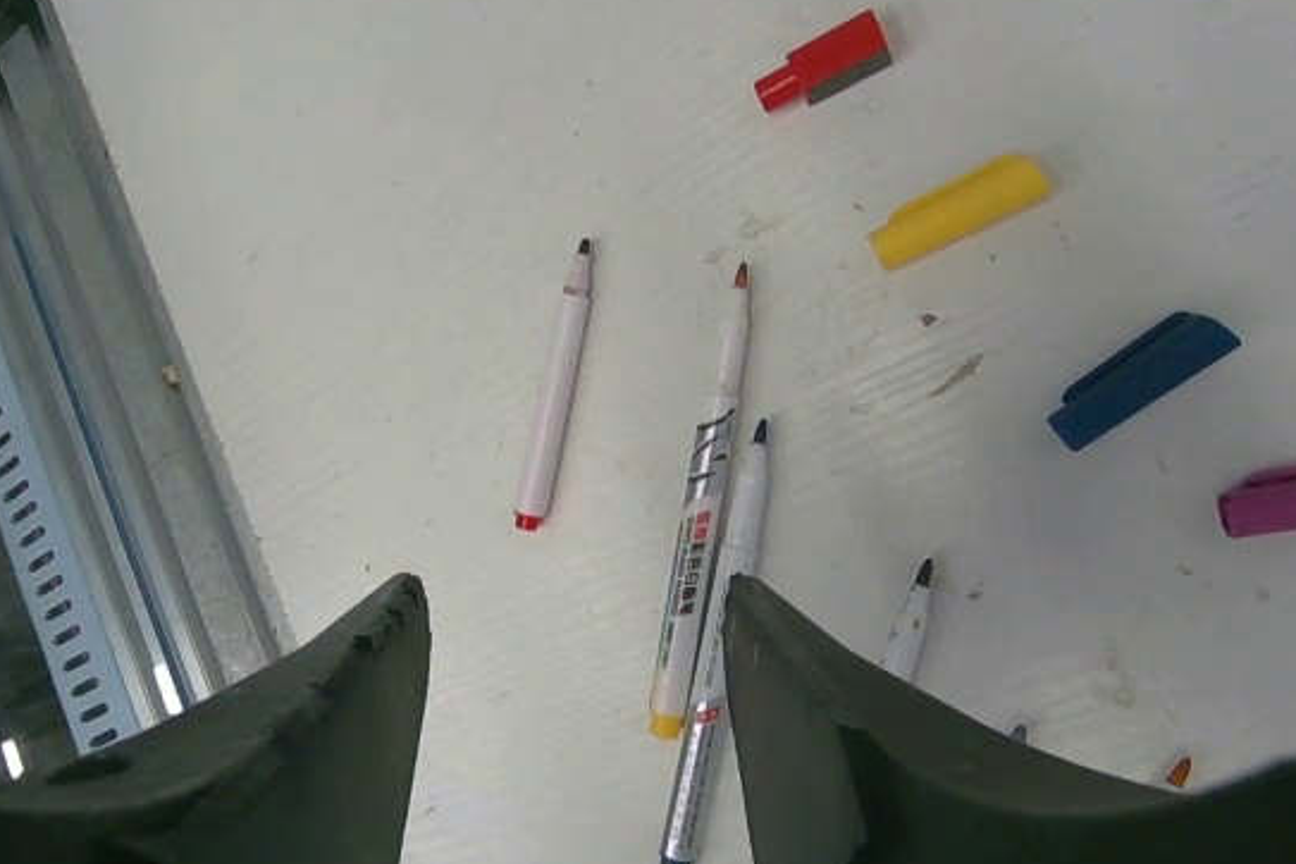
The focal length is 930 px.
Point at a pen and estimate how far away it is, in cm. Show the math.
Pixel: (712, 437)
Endpoints: (663, 738), (742, 262)
Span in pixels = sqrt((742 - 663)**2 + (738 - 262)**2) = 483 px
Physical span ~ 13.7 cm
Depth = focal length * physical span / span in pixels = 930 * 13.7 / 483 = 26.4 cm
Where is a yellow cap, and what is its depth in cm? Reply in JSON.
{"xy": [1008, 182], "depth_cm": 22.3}
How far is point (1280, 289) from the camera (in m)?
0.211
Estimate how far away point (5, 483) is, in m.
0.385
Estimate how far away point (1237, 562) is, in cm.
21.7
